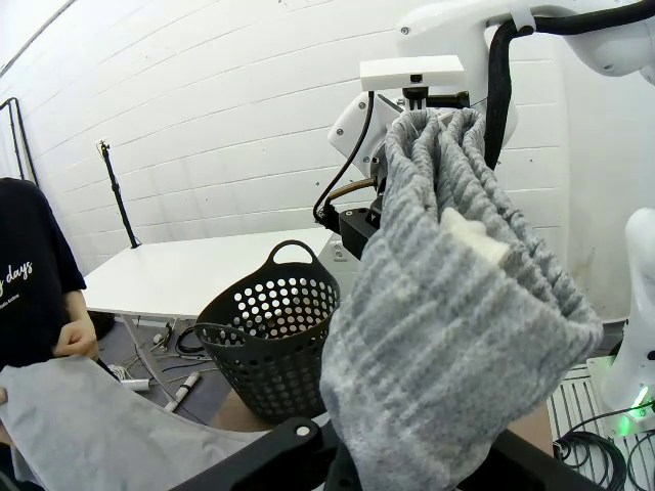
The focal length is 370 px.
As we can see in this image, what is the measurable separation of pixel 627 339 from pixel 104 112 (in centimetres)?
276.1

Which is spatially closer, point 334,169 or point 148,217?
point 334,169

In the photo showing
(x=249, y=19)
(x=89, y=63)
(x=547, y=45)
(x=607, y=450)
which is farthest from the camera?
(x=89, y=63)

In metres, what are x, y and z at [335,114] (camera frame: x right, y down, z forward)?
(0.043, -0.660, 1.708)

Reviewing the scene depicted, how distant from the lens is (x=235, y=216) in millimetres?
2059

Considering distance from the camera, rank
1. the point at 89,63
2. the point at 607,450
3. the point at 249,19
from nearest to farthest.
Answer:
the point at 607,450, the point at 249,19, the point at 89,63

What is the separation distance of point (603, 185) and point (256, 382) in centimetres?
180.0

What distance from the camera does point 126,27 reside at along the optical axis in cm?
173.8

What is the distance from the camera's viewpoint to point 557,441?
528 millimetres

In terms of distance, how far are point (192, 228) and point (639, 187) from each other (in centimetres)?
254.6

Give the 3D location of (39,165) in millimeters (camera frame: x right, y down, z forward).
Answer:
(-2440, -724, 2409)

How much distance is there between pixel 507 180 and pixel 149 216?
2.131 m

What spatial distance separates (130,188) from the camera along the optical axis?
2.211 meters

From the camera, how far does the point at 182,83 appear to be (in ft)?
6.003

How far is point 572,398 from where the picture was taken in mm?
622

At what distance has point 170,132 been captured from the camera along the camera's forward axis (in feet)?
6.464

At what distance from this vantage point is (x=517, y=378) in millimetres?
58

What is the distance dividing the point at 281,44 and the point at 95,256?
222.1 centimetres

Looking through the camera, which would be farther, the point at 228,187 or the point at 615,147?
the point at 228,187

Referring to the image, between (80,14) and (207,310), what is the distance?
253.2 centimetres

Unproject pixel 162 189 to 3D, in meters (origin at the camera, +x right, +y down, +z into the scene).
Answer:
(-1.027, -0.379, 2.139)

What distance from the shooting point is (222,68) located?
1746 millimetres

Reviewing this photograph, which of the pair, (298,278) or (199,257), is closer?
(298,278)
